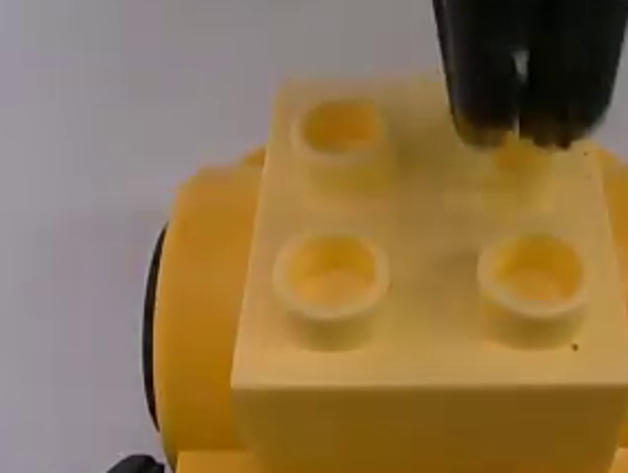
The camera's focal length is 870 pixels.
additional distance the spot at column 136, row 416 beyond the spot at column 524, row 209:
37 mm
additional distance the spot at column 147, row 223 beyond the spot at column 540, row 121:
71 mm
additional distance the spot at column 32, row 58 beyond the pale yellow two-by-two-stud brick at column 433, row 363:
85 mm
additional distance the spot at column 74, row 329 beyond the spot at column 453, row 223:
45 mm
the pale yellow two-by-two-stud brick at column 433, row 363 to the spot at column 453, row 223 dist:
14 mm
